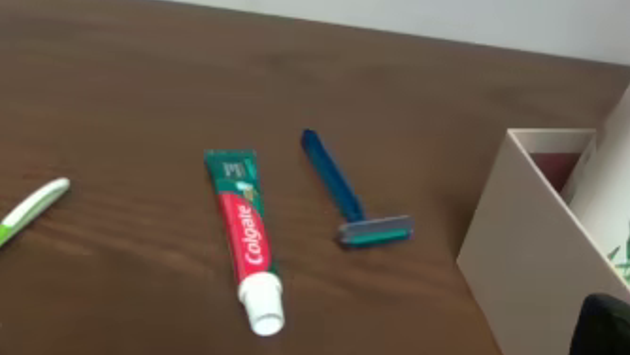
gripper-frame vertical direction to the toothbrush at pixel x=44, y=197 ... down
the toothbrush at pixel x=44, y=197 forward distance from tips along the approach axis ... 9 in
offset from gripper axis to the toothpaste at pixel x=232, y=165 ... left by 1 in / down by 5 in
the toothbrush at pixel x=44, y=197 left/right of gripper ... left
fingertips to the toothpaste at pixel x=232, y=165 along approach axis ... 10 in
